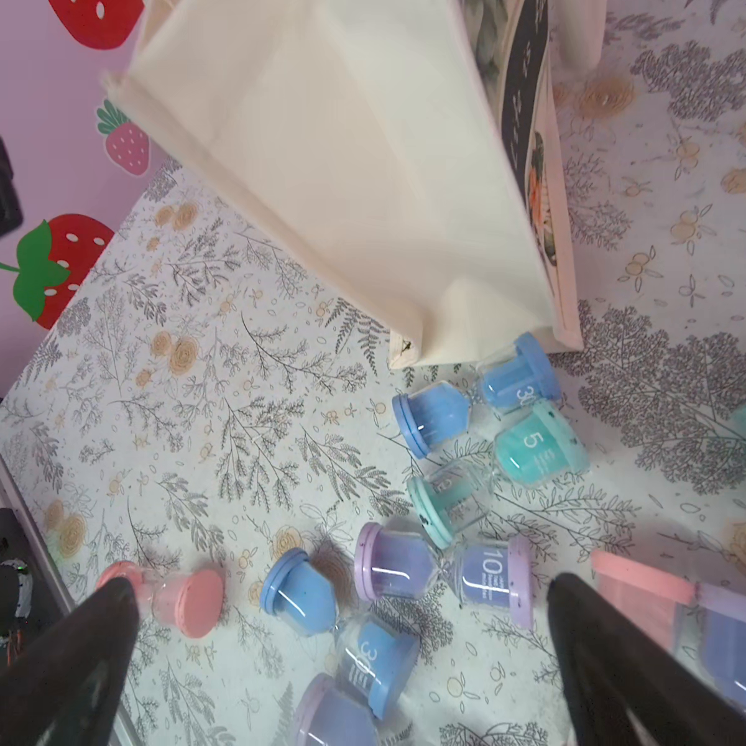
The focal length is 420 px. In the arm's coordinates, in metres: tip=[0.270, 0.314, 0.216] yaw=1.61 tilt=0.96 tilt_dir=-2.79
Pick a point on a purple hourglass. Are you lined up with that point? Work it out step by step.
Purple hourglass: pixel (447, 571)
Going straight down, the gripper lands at: (462, 586)
Error right in the picture ≈ -0.010 m
Error up in the picture ≈ 0.008 m
Picture right, in the arm's axes = (cos(yaw), sin(yaw)) = (cos(1.61), sin(1.61)) = (-0.039, 0.999)
Picture up, in the arm's axes = (-sin(yaw), cos(yaw)) = (-0.999, -0.039)
Move = error right · picture right + error up · picture up = -0.010 · (-0.039, 0.999) + 0.008 · (-0.999, -0.039) = (-0.008, -0.010) m
Goal = tip + move = (0.270, 0.314) + (-0.008, -0.010) = (0.262, 0.304) m
Distance to move = √((-0.008)² + (-0.010)²) = 0.013 m
Lined up (within 0.02 m)? 0.013 < 0.02, so yes
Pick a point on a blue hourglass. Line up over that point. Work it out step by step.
Blue hourglass: pixel (473, 401)
Going straight down, the gripper lands at: (462, 586)
Error right in the picture ≈ 0.017 m
Error up in the picture ≈ 0.105 m
Picture right, in the arm's axes = (cos(yaw), sin(yaw)) = (cos(1.61), sin(1.61)) = (-0.039, 0.999)
Picture up, in the arm's axes = (-sin(yaw), cos(yaw)) = (-0.999, -0.039)
Move = error right · picture right + error up · picture up = 0.017 · (-0.039, 0.999) + 0.105 · (-0.999, -0.039) = (-0.106, 0.013) m
Goal = tip + move = (0.270, 0.314) + (-0.106, 0.013) = (0.164, 0.327) m
Distance to move = √((-0.106)² + 0.013²) = 0.107 m
Lined up already (within 0.02 m)? 0.107 ≥ 0.02, so no
